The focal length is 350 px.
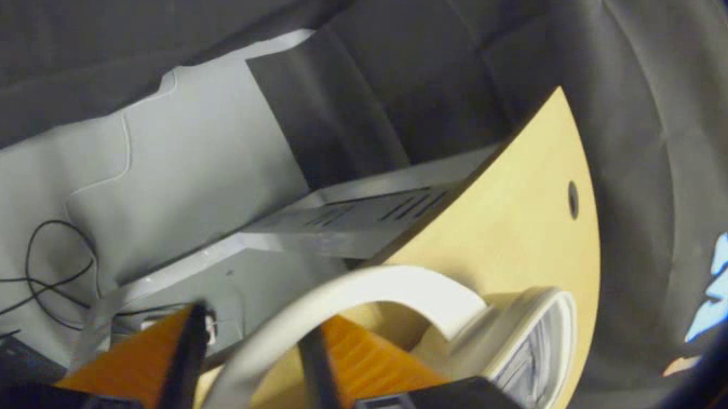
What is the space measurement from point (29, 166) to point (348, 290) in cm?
121.6

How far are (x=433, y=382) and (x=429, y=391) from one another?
0.014m

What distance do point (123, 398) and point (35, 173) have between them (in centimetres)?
120.4

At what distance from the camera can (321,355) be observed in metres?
0.111

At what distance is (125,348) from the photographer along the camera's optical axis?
0.090 meters

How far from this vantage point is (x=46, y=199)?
755mm

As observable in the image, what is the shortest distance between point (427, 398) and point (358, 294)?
65 millimetres

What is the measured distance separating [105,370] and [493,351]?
145 mm

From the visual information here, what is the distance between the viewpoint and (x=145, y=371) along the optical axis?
79 mm

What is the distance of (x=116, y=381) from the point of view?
0.227ft

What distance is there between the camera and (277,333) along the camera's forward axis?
0.392ft

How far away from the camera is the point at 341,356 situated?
0.110m

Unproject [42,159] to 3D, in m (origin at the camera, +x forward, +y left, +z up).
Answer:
(0.742, 1.032, 0.142)

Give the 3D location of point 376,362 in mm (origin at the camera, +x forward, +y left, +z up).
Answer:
(107, -8, -60)

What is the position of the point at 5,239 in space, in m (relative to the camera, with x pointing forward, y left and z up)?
(0.640, 1.106, -0.185)

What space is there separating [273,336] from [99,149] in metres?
1.174

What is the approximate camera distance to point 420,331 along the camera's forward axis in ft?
0.679

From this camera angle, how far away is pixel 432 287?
0.504ft
